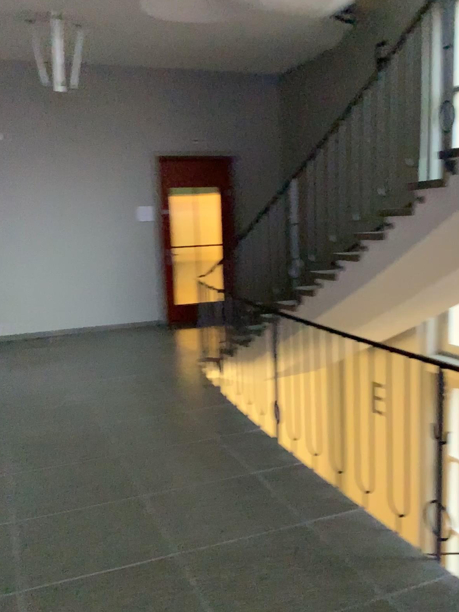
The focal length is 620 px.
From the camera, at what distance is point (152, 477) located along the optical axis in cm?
373

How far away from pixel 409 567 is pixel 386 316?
8.19 ft

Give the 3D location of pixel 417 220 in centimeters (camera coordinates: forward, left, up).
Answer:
(382, -117, 53)

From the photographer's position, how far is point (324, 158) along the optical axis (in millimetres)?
4717

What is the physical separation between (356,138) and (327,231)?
795 millimetres

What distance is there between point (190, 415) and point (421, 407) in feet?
8.14

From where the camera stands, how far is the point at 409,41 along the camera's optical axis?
3.70m

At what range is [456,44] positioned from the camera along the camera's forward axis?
3.35 meters

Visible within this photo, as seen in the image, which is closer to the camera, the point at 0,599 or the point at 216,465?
the point at 0,599

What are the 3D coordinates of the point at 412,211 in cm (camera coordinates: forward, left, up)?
(387, -115, 59)

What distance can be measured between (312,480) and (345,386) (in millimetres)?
713

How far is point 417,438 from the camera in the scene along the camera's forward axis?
9.09ft

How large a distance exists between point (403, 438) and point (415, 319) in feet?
7.20

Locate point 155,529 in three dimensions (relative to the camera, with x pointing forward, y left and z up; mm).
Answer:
(3103, 370, -1116)

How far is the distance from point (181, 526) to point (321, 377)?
1128 millimetres

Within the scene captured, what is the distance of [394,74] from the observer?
387 centimetres

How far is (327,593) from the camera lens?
2543mm

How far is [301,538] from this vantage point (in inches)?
117

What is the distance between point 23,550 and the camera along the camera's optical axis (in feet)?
9.70
